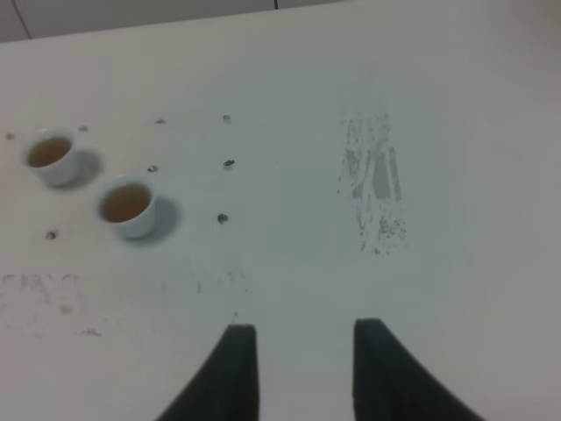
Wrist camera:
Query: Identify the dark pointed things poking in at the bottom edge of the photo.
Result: Gripper fingers
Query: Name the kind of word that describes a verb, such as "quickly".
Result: An adverb
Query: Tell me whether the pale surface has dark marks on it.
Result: Yes, it does.
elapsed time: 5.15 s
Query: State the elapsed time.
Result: 5.15 s
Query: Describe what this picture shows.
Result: Two white cups with brown insides sit on the left of a pale, scuffed surface, with the dark tips of a gripper at the bottom edge.
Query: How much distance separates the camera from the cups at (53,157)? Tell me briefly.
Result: 512 mm from the camera.
